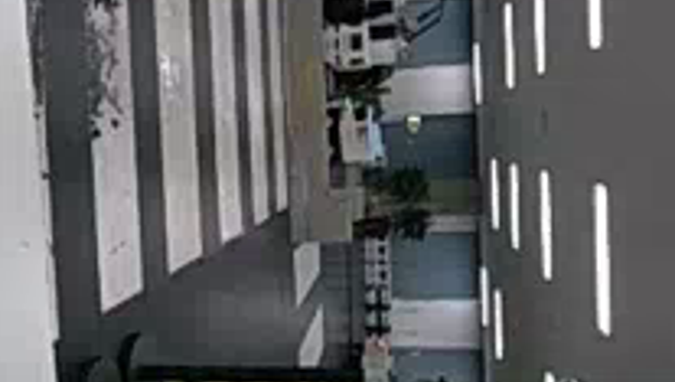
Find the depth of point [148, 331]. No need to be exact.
approx. 2.9 m
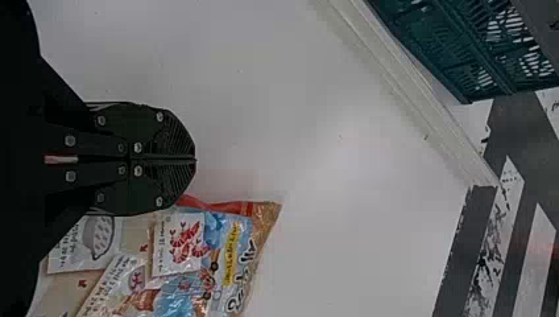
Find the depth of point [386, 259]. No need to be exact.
approx. 0.4 m
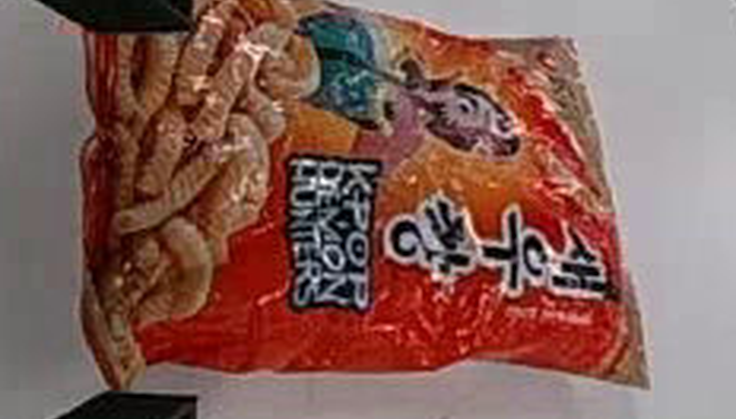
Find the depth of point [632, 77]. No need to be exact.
approx. 0.4 m
